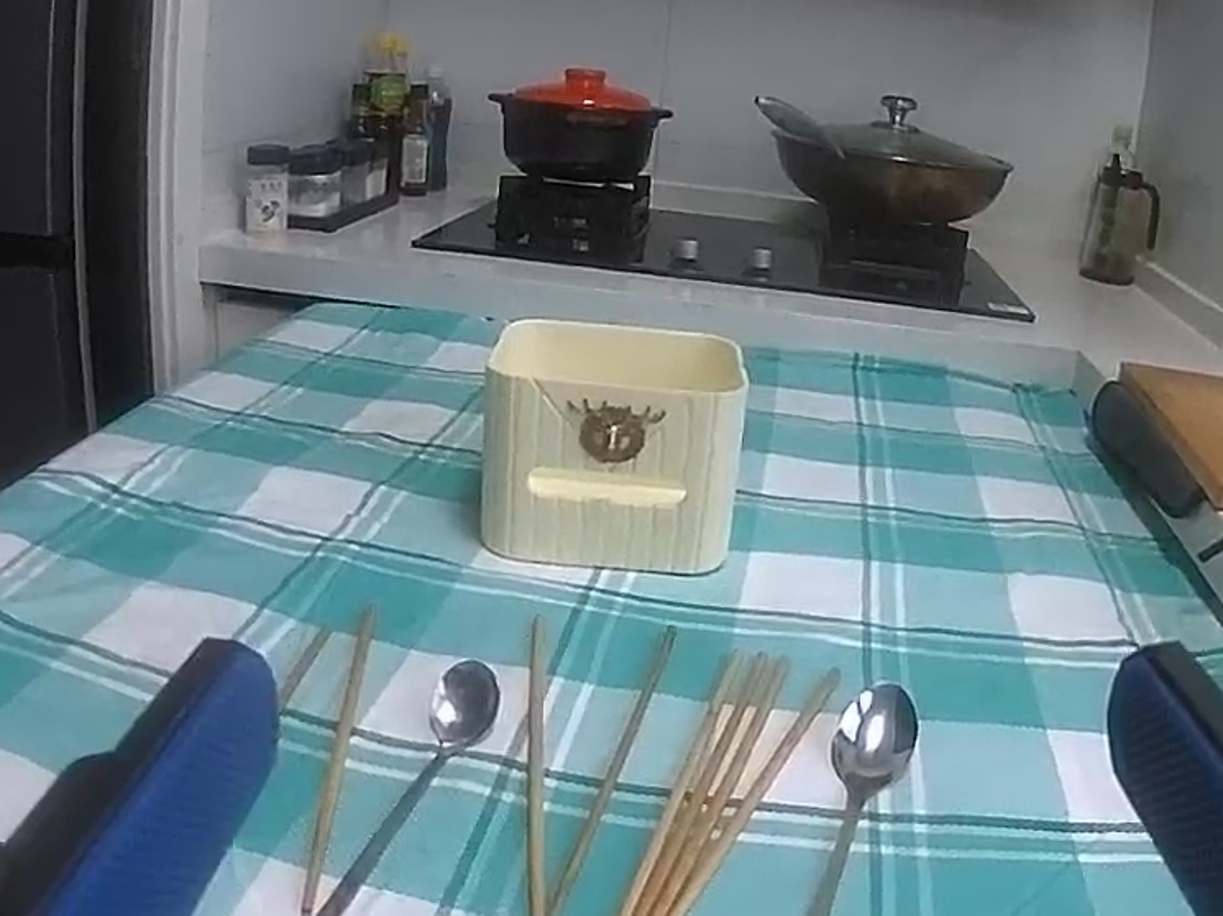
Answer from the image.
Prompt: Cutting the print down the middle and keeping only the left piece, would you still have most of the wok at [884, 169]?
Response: no

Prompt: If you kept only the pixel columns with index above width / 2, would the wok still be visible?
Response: yes

